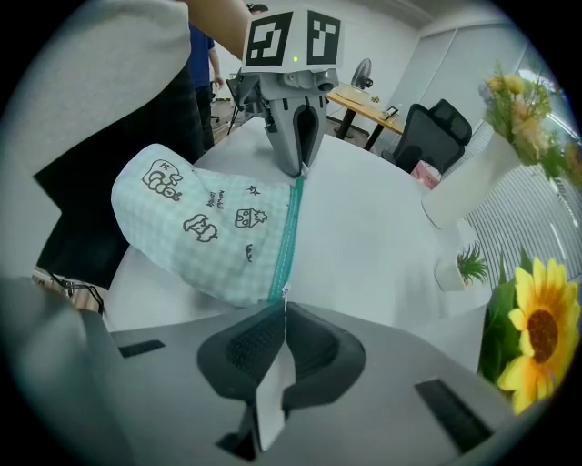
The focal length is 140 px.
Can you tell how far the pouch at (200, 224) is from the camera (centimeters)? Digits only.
8.7
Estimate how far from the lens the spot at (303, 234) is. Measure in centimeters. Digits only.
15.5
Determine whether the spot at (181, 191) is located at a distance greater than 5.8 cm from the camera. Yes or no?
yes
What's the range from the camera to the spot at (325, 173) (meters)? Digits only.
0.218
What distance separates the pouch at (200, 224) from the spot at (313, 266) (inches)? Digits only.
4.3
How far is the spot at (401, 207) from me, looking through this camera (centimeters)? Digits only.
22.2
